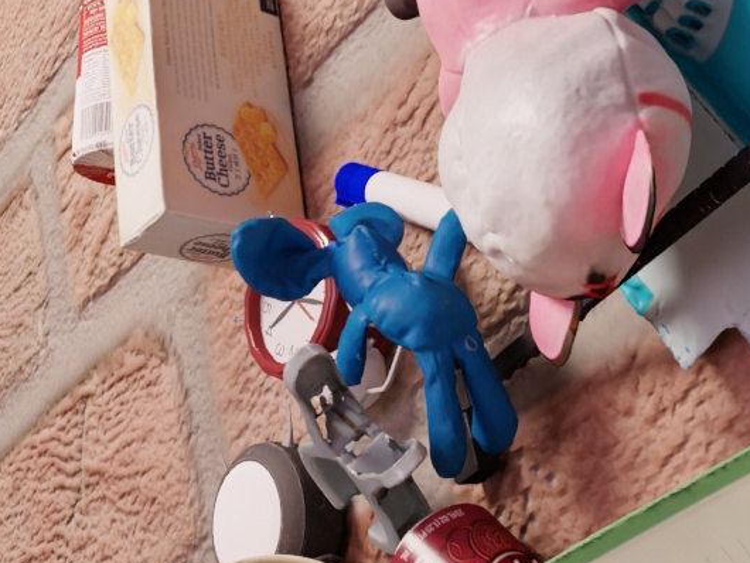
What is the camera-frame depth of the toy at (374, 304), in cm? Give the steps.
Edge pixels: (267, 216), (501, 454)
True span across the view ~ 15.9 cm
Span in the image = sqrt((501 - 267)**2 + (454 - 216)**2) = 334 px
Focal length ~ 1300 px
Depth = focal length * true span / span in the image = 1300 * 15.9 / 334 = 61.9 cm
